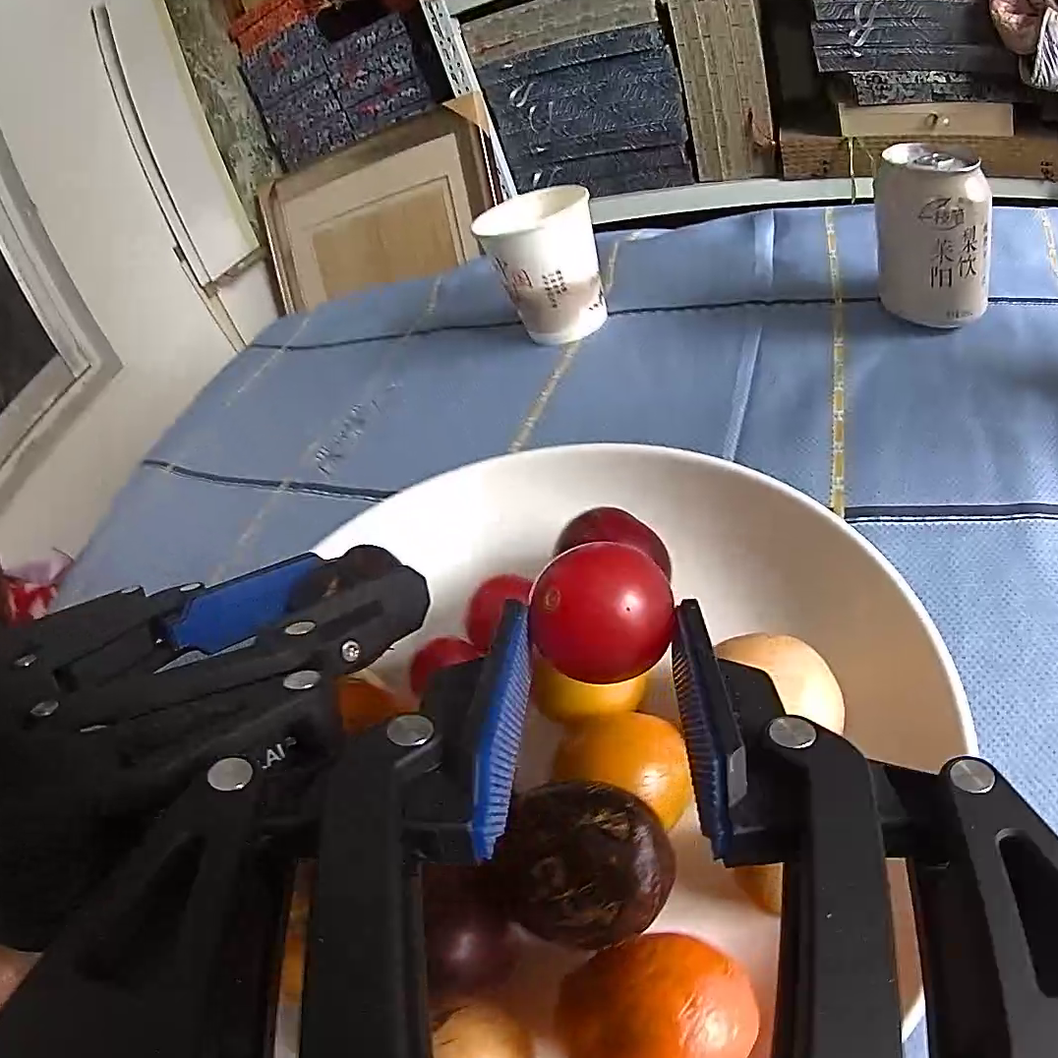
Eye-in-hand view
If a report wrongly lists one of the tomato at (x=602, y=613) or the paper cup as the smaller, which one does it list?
The paper cup

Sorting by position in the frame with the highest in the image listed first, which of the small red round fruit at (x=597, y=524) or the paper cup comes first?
The paper cup

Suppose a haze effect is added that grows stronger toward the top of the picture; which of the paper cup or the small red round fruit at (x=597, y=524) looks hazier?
The paper cup

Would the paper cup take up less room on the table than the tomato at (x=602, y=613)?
No

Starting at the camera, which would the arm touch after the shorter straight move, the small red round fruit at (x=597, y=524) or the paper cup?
The small red round fruit

